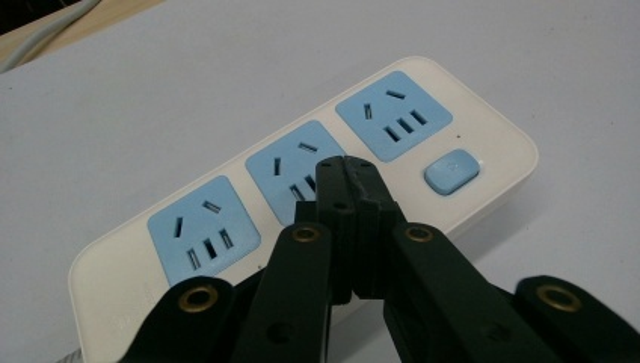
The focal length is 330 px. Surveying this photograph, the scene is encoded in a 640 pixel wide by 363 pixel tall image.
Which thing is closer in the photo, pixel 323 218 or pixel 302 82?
pixel 323 218

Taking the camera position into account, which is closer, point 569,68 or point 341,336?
point 341,336

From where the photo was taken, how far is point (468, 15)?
18.9 centimetres

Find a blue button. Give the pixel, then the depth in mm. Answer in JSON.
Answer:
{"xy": [453, 173], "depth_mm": 111}

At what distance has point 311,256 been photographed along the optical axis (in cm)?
6.6

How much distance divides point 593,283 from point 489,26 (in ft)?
0.460

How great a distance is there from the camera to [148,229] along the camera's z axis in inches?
4.67

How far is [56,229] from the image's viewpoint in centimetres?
16.0

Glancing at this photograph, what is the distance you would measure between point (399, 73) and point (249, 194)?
79mm

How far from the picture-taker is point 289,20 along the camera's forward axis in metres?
0.210

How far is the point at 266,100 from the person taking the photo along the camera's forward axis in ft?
0.591

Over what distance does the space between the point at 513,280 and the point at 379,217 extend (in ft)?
0.254

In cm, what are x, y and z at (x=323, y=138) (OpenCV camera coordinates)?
(0.1, -1.7, 12.6)

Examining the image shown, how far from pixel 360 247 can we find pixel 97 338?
0.090 m

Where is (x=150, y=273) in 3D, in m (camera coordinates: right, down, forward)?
(-0.058, 0.031, 0.111)

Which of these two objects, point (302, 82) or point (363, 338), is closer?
point (363, 338)

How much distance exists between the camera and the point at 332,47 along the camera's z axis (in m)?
0.192

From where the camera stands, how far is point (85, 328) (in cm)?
10.5
